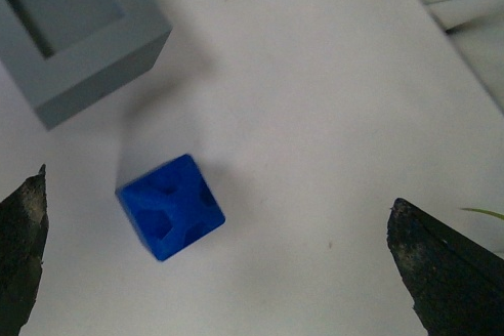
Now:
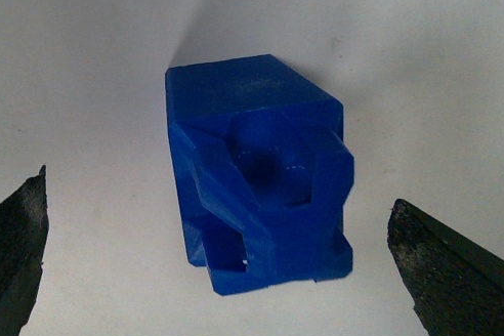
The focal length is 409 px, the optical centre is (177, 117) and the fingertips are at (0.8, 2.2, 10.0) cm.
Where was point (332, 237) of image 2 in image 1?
[200, 194]
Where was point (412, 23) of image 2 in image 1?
[230, 118]
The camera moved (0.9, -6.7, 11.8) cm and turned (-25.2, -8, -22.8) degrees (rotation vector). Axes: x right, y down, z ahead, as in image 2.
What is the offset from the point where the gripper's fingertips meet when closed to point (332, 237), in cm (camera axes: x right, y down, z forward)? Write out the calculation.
In image 1: (200, 194)
Lens distortion: small
Without the rotation = (200, 194) rotated by (25.2, 8, 22.8) degrees = (262, 30)
Disparity in y = 30 − 237 = -207 px
Pixels from centre = 30 − 117 = -87 px
Depth = (focal length × move down − pixels from centre × move ahead) ÷ disparity = (409 × (-6.7) − (-87) × 11.8) ÷ (-207) = (-2740.3 − (-1026.6)) ÷ (-207) = -1713.7 ÷ (-207) = 8.3 cm
Right of the camera = (x − centre x) × depth ÷ focal length = (332 − 177) × 8.3 ÷ 409 = 3.1 cm
Down from the camera = (y − centre y) × depth ÷ focal length = (237 − 117) × 8.3 ÷ 409 = 2.4 cm
From the fingertips = (right, down, depth) − fingertips = (3.1, 2.4, 8.3) − (0.8, 2.2, 10.0) = (2.3, 0.2, -1.7) cm
If I closed now, would that point be between the fingertips? maybe
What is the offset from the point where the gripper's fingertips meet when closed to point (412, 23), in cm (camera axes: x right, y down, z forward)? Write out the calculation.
In image 1: (230, 118)
Lens distortion: small
Without the rotation = (230, 118) rotated by (25.2, 8, 22.8) degrees = (330, -35)
Disparity in x = 330 − 412 = -82 px
Pixels from centre = 330 − 177 = 153 px
Depth = (focal length × move right − pixels from centre × move ahead) ÷ disparity = (409 × 0.9 − 153 × 11.8) ÷ (-82) = (368.1 − 1805.4) ÷ (-82) = -1437.3 ÷ (-82) = 17.5 cm
Right of the camera = (x − centre x) × depth ÷ focal length = (412 − 177) × 17.5 ÷ 409 = 10.1 cm
Down from the camera = (y − centre y) × depth ÷ focal length = (23 − 117) × 17.5 ÷ 409 = -4.0 cm
From the fingertips = (right, down, depth) − fingertips = (10.1, -4.0, 17.5) − (0.8, 2.2, 10.0) = (9.3, -6.2, 7.5) cm
If I closed now, would that point be between the fingertips? no
